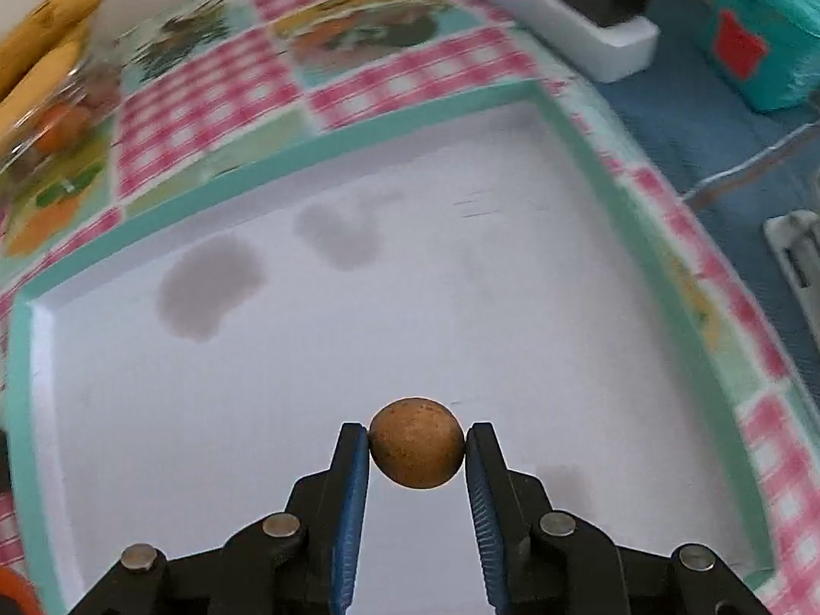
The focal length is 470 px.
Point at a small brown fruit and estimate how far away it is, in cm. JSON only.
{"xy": [418, 442], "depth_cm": 11.4}
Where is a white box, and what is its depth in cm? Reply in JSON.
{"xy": [604, 52], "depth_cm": 21.2}
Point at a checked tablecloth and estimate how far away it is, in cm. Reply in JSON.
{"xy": [184, 129], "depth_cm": 23.8}
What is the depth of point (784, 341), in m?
0.164
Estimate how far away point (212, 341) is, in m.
0.191
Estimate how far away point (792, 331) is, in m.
0.164
